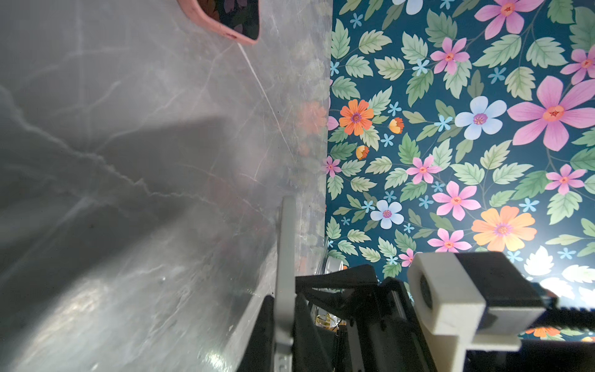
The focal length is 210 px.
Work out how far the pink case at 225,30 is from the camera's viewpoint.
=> 4.9 in
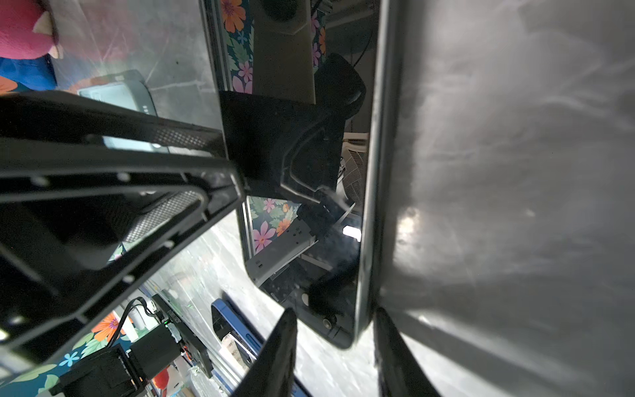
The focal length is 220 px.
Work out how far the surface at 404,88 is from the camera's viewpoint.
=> 2.4 in
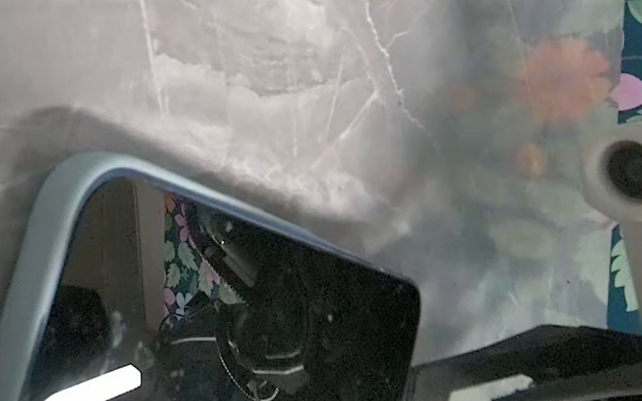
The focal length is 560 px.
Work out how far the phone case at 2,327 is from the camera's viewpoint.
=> 3.6 in
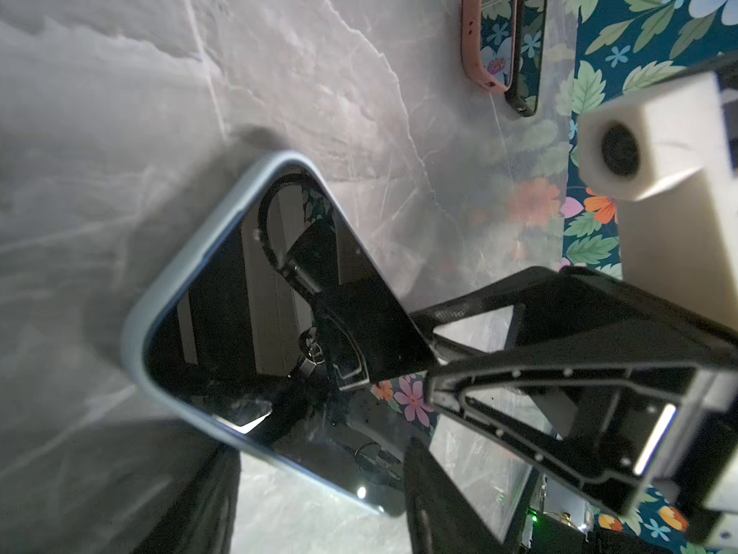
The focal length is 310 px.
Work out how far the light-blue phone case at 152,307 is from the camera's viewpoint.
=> 2.7 in
